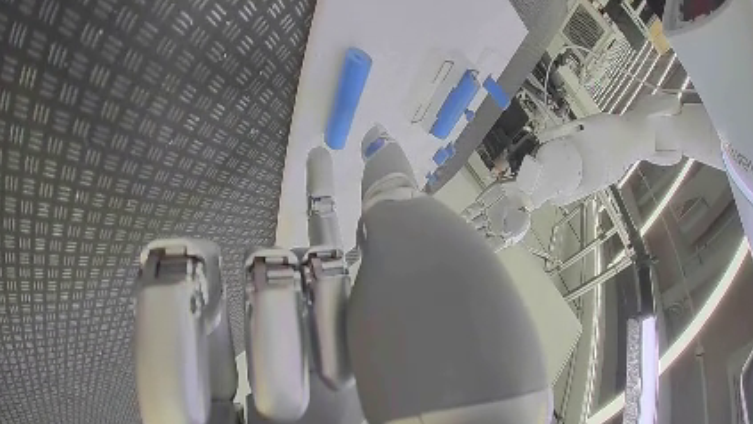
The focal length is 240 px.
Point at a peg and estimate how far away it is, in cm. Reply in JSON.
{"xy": [348, 97], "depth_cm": 12.2}
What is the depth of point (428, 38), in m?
0.154
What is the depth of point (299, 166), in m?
0.163
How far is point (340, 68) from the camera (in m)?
0.124
